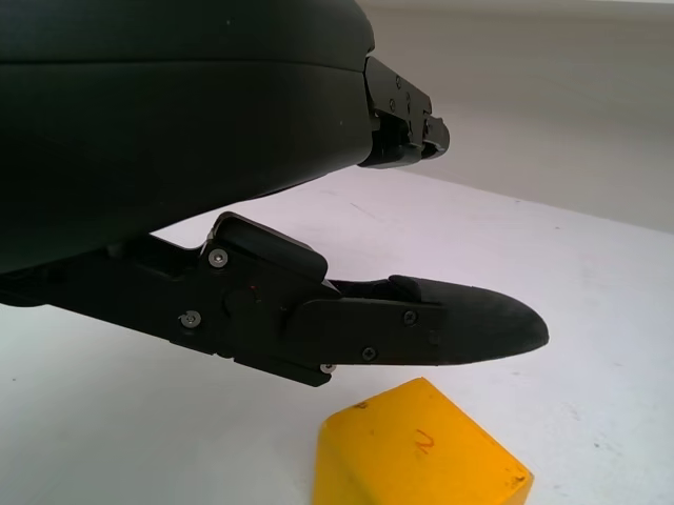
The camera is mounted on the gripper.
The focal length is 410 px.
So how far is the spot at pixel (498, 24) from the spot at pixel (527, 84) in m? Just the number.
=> 0.071
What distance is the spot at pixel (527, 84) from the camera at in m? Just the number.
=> 0.455
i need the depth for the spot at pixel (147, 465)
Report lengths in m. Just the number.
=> 0.163
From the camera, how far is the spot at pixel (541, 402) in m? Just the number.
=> 0.212
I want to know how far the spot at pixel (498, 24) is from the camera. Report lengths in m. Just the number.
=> 0.438
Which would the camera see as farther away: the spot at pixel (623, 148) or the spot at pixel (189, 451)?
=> spot at pixel (623, 148)
